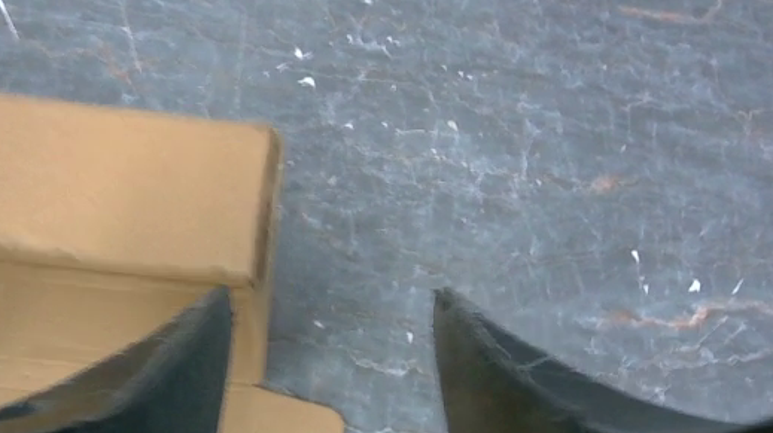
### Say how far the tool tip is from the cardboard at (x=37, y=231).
About 10.3 centimeters straight-line.

